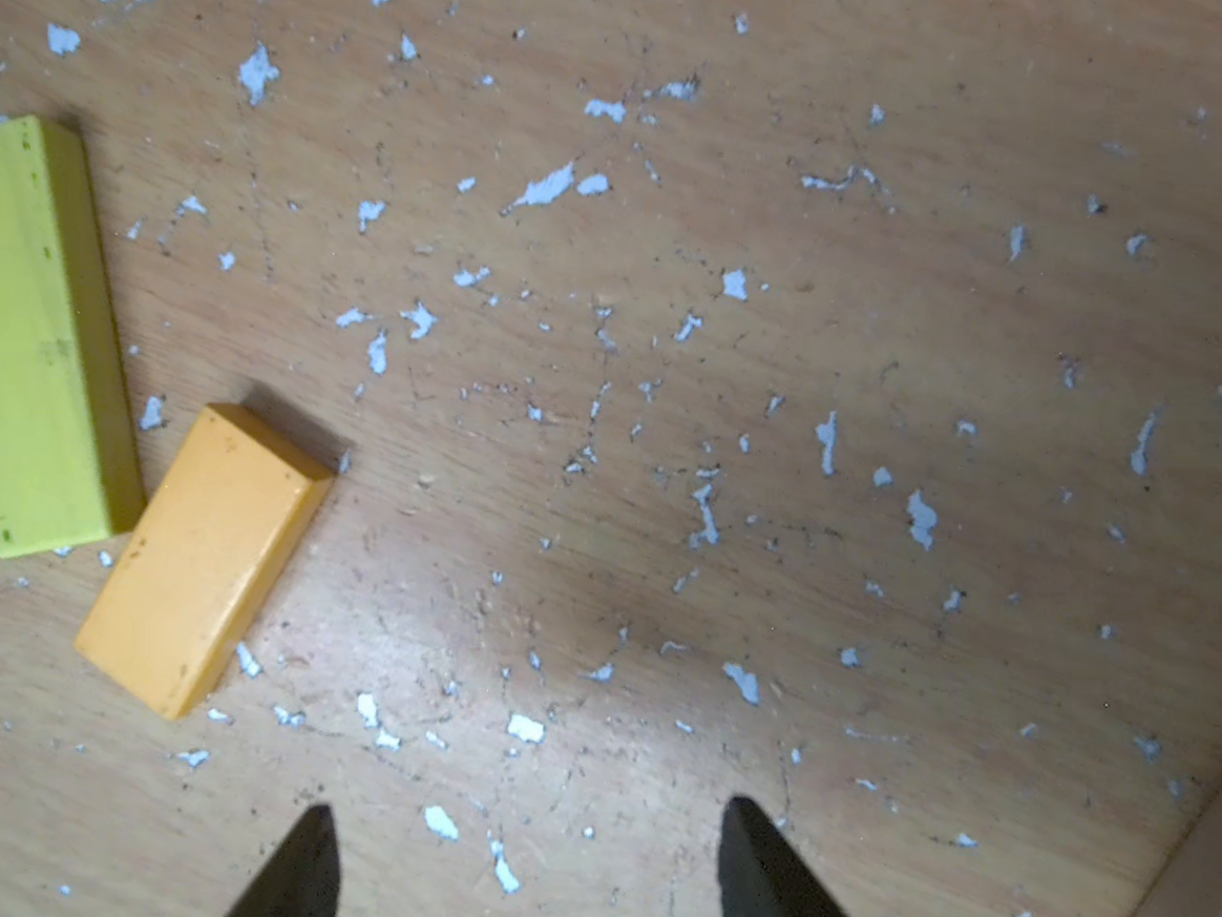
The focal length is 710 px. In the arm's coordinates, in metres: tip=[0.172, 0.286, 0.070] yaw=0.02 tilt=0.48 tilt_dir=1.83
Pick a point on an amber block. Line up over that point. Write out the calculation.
Amber block: at (204, 557)
Where the gripper would land: (545, 681)
Offset right in the picture ≈ -0.073 m
Offset up in the picture ≈ 0.026 m
Picture right, in the arm's axes = (cos(yaw), sin(yaw)) = (cos(0.02), sin(0.02)) = (1.000, 0.020)
Picture up, in the arm's axes = (-sin(yaw), cos(yaw)) = (-0.020, 1.000)
Move = offset right × picture right + offset up × picture up = -0.073 × (1.000, 0.020) + 0.026 × (-0.020, 1.000) = (-0.074, 0.025) m
Goal = tip + move = (0.172, 0.286) + (-0.074, 0.025) = (0.098, 0.311) m
Distance to move = √((-0.074)² + 0.025²) = 0.078 m
Already lined up (within 0.02 m)? 0.078 ≥ 0.02, so no
